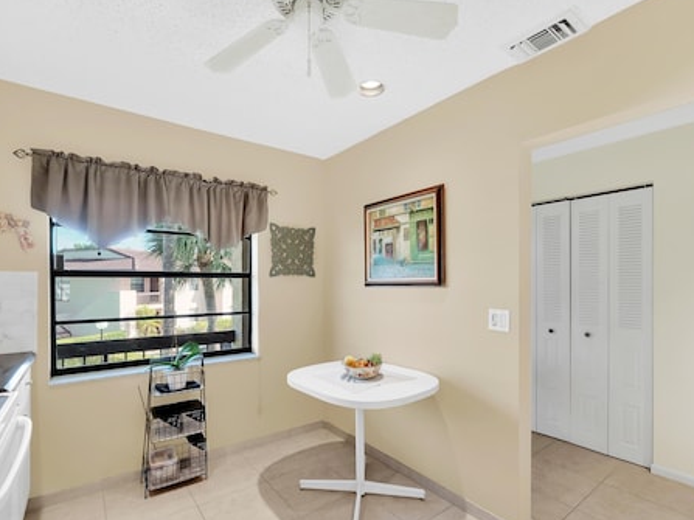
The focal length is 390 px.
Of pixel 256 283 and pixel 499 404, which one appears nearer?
pixel 499 404

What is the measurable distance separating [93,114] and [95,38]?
0.79 meters

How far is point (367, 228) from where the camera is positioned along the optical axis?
3022 mm

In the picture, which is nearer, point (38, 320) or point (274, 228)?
point (38, 320)

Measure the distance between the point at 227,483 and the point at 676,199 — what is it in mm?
3561

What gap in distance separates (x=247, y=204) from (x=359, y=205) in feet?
2.91

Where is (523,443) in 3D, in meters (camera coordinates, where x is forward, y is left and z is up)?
(2.01, -0.95, -0.99)

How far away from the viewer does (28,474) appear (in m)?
2.01

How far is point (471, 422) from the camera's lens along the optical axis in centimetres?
222

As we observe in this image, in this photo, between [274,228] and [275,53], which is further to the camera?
[274,228]

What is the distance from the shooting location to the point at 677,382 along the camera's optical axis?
2.57m

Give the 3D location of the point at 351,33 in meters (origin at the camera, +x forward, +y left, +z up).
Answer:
(1.84, -0.02, 1.03)

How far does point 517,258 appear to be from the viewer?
2.05m

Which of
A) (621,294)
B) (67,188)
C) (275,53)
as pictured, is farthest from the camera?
(621,294)

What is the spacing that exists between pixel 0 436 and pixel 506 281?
2248mm

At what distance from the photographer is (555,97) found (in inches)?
76.2

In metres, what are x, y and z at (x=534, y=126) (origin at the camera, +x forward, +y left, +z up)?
(2.00, -0.94, 0.66)

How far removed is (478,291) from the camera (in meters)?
2.23

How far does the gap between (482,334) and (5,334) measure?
107 inches

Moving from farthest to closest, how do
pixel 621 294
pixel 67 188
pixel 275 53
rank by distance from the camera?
pixel 621 294 → pixel 67 188 → pixel 275 53

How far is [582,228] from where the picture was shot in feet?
10.1

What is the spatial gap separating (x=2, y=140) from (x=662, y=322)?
4293 millimetres

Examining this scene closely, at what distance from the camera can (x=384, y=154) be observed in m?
2.94
